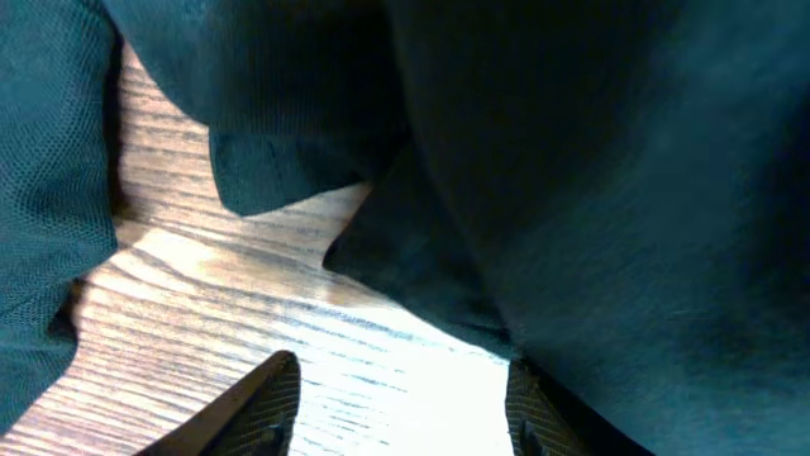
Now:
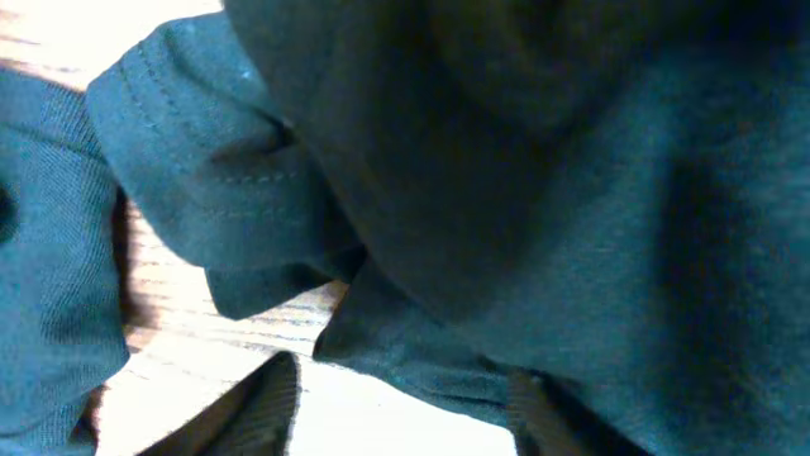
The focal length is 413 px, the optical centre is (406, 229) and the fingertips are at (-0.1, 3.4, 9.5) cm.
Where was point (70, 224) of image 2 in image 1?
[53, 82]
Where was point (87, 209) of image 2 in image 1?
[75, 67]
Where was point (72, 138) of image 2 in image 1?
out of view
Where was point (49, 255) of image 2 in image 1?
[25, 114]
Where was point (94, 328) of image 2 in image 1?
[78, 209]
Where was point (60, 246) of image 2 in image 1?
[39, 105]
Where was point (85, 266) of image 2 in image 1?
[69, 134]
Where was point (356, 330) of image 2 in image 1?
[374, 240]
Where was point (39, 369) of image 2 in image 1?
[15, 246]
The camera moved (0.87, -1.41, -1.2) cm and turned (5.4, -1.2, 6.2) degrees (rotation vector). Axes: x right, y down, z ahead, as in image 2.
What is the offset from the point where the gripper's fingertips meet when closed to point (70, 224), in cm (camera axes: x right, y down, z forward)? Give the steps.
Match in image 1: (53, 82)
Lens distortion: small
Corrected for the turn = (53, 82) rotated by (-5.4, 1.2, -6.2) degrees = (65, 163)
Disparity in y = 163 − 224 = -61 px
Pixels from centre = 163 − 229 = -66 px
Depth = (focal length × move down − pixels from centre × move ahead) / disparity = (413 × (-1.41) − (-66) × (-1.2)) / (-61) = (-582.33 − 79.2) / (-61) = -661.53 / (-61) = 10.8 cm
Right of the camera = (x − centre x) × depth / focal length = (70 − 406) × 10.8 / 413 = -8.8 cm
Down from the camera = (y − centre y) × depth / focal length = (224 − 229) × 10.8 / 413 = -0.1 cm
Offset = (right, down, depth) − fingertips = (-8.8, -0.1, 10.8) − (-0.1, 3.4, 9.5) = (-8.7, -3.5, 1.3) cm
Between the fingers? no
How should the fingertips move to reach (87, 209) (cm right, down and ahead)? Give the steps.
Match in image 1: (75, 67)
Lens distortion: small
Corrected for the turn = (75, 67) rotated by (-5.4, 1.2, -6.2) degrees = (85, 147)
Disparity in y = 147 − 209 = -62 px
Pixels from centre = 147 − 229 = -82 px
Depth = (focal length × move down − pixels from centre × move ahead) / disparity = (413 × (-1.41) − (-82) × (-1.2)) / (-62) = (-582.33 − 98.4) / (-62) = -680.73 / (-62) = 11.0 cm
Right of the camera = (x − centre x) × depth / focal length = (87 − 406) × 11.0 / 413 = -8.5 cm
Down from the camera = (y − centre y) × depth / focal length = (209 − 229) × 11.0 / 413 = -0.5 cm
Offset = (right, down, depth) − fingertips = (-8.5, -0.5, 11.0) − (-0.1, 3.4, 9.5) = (-8.4, -3.9, 1.5) cm
Between the fingers? no
